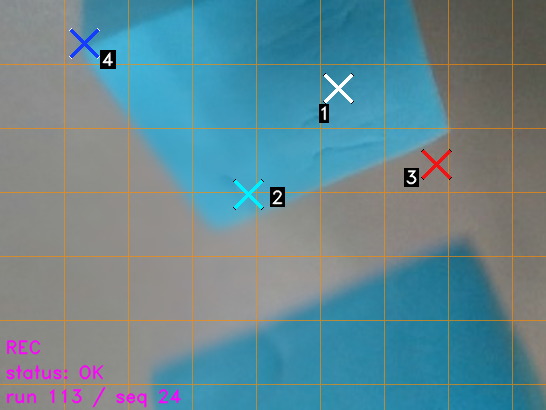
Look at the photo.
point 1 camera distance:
15 centimeters
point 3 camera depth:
25 centimeters
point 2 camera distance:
17 centimeters
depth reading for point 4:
14 centimeters
